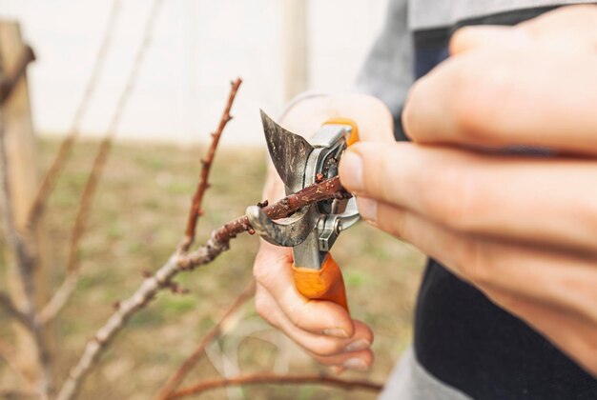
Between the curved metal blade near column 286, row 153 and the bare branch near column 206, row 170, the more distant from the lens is the bare branch.
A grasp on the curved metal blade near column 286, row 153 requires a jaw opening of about one inch.
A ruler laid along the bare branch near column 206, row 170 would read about five inches.
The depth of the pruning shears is seventeen inches.
